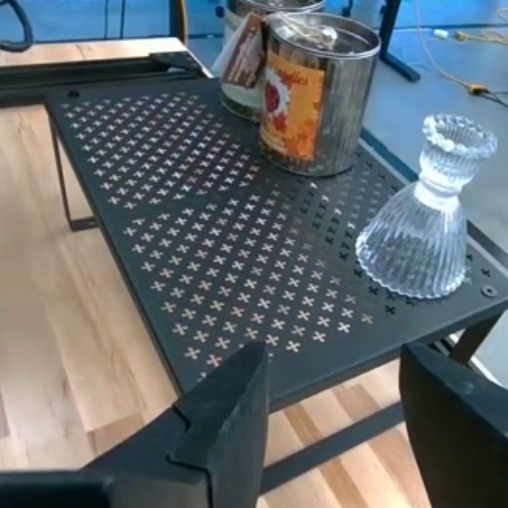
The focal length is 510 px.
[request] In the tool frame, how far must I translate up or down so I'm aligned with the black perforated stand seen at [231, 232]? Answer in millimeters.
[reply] down 29 millimeters
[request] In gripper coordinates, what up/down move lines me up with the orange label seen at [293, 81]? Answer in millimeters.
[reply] up 57 millimeters
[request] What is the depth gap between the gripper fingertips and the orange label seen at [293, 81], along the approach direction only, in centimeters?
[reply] 25.0 centimeters
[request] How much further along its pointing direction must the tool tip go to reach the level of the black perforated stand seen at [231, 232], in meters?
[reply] 0.202 meters
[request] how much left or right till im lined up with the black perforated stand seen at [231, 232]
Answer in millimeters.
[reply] left 50 millimeters
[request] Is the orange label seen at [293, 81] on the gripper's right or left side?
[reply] left
